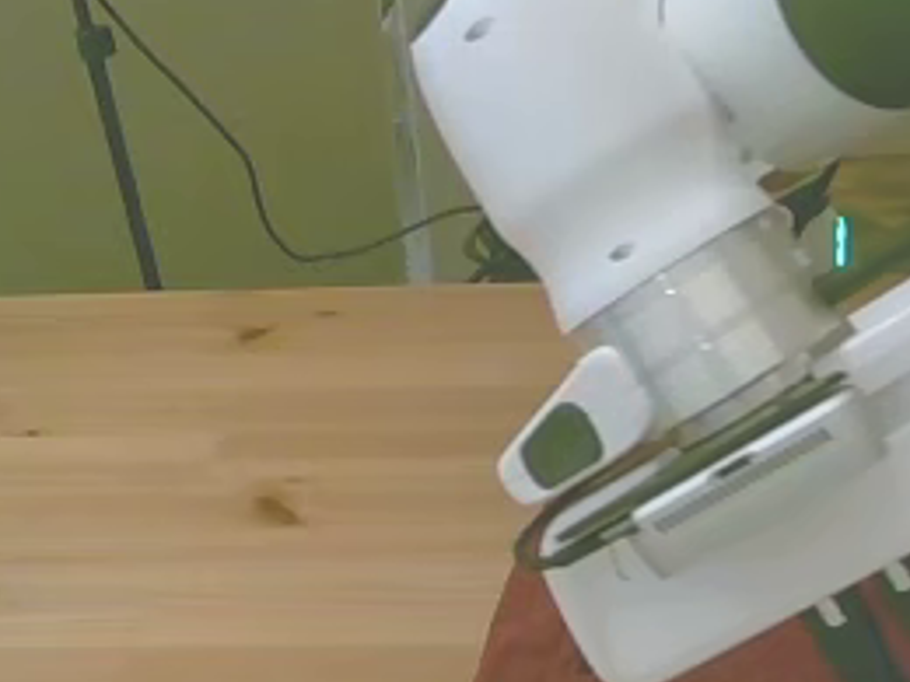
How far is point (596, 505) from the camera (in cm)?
48.9
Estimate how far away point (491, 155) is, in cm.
46.3
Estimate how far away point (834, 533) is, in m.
0.472
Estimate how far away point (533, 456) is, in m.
0.485
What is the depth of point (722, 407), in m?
0.465
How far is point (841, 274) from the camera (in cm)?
46.8
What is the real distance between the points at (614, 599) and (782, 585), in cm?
6.2
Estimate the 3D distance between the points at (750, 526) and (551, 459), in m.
0.073
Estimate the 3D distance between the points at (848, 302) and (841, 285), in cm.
0.7
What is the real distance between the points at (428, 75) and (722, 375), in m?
0.145
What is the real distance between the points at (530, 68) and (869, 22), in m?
0.109
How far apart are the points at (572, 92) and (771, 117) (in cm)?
8.1
